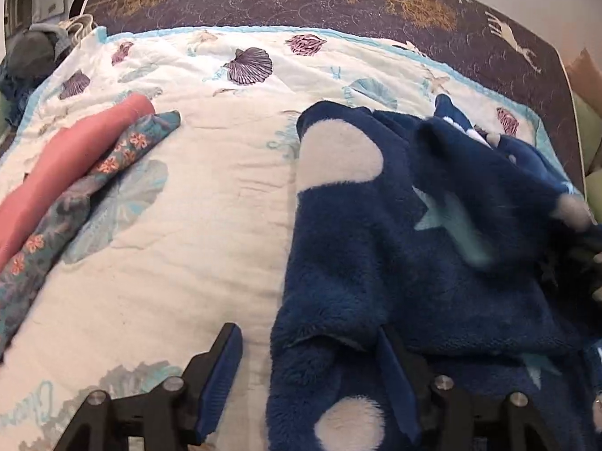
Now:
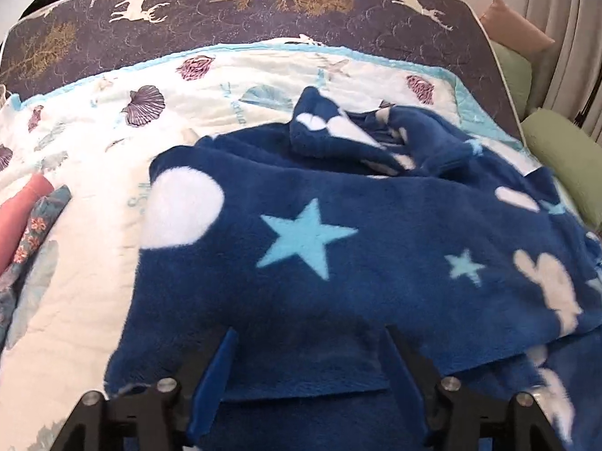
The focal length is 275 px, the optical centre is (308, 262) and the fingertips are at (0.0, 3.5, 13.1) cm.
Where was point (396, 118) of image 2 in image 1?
[506, 145]
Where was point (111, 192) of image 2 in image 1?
[232, 131]
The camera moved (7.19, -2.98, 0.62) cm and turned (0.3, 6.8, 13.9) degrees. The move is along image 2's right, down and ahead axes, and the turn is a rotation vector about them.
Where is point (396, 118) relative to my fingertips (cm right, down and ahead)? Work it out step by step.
Same point in image 1: (506, 145)
Lens distortion: too large to triangulate
Estimated depth ≈ 26.9 cm
Right of the camera ≈ 10.0 cm
Down from the camera ≈ -16.3 cm
From the fingertips = (right, down, depth) - fingertips = (10.0, -16.3, 26.9) - (0.0, 3.5, 13.1) = (10.0, -19.8, 13.8) cm
Between the fingers? no
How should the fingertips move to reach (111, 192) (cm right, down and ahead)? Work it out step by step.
Same point in image 1: (232, 131)
Lens distortion: too large to triangulate
Estimated depth ≈ 20.8 cm
Right of the camera ≈ -18.9 cm
Down from the camera ≈ -6.7 cm
From the fingertips = (right, down, depth) - fingertips = (-18.9, -6.7, 20.8) - (0.0, 3.5, 13.1) = (-18.9, -10.2, 7.7) cm
Between the fingers? no
